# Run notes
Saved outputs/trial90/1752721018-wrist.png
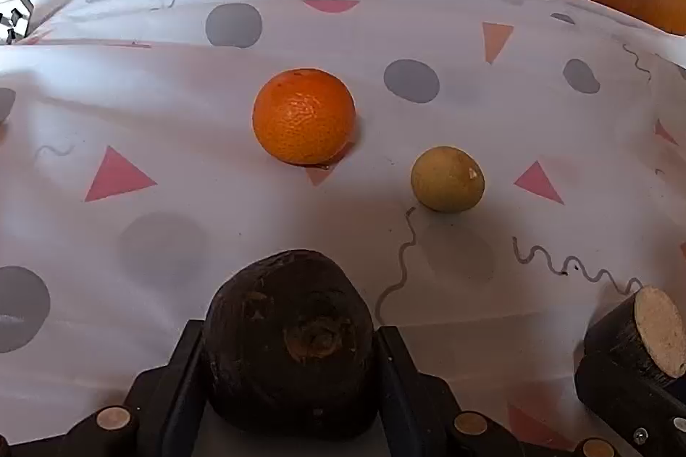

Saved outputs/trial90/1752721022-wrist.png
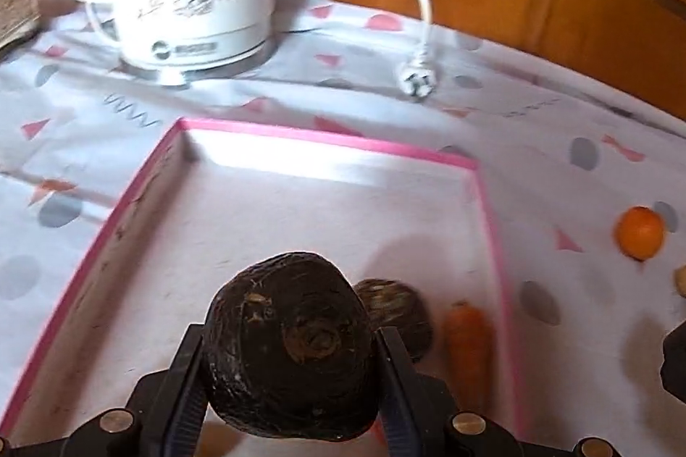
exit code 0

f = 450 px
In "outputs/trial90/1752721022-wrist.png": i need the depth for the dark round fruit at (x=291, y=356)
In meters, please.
0.096
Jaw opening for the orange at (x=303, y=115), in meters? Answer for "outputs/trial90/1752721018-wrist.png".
0.040
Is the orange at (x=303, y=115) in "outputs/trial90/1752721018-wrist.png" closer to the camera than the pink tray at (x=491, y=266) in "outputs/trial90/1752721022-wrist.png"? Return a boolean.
True
